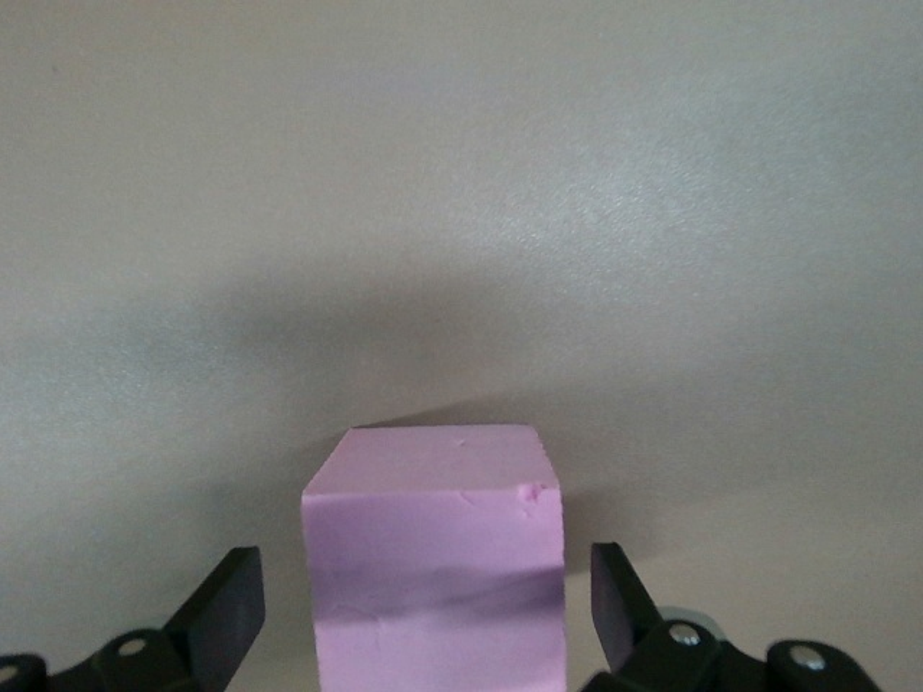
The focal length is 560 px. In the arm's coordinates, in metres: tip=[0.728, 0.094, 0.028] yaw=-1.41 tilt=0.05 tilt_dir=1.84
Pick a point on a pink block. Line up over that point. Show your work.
Pink block: at (430, 570)
Spot straight below the gripper: (427, 551)
Gap right in the image ≈ 0.003 m
Gap up in the image ≈ 0.009 m (as if seen from straight overhead; perspective puts the point's pixel below the landing spot)
Image right, in the arm's axes = (cos(yaw), sin(yaw)) = (cos(-1.41), sin(-1.41)) = (0.160, -0.987)
Image up, in the arm's axes = (-sin(yaw), cos(yaw)) = (0.987, 0.160)
Move = gap right · image right + gap up · image up = 0.003 · (0.160, -0.987) + 0.009 · (0.987, 0.160) = (0.009, -0.002) m
New position = tip + move = (0.728, 0.094) + (0.009, -0.002) = (0.737, 0.092) m
Length of the move = √(0.009² + (-0.002)²) = 0.009 m
Lined up before moving (within 0.02 m)? 0.009 < 0.02, so yes
